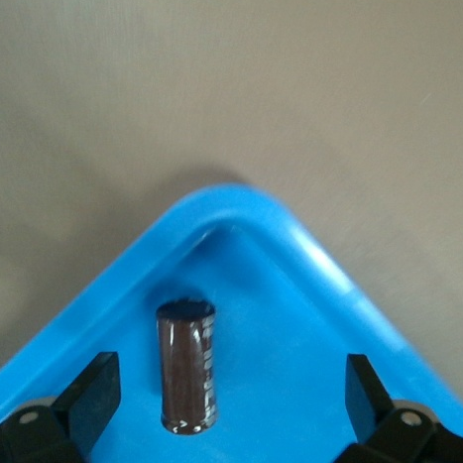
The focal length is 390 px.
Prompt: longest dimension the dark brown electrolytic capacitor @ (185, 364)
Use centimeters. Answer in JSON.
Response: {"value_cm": 6.8}

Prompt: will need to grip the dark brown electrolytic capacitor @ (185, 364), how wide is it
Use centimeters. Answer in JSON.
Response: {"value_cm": 2.6}

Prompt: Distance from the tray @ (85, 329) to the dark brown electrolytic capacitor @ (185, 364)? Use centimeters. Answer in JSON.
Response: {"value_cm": 5.0}

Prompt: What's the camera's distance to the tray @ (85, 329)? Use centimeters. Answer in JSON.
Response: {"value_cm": 16.9}

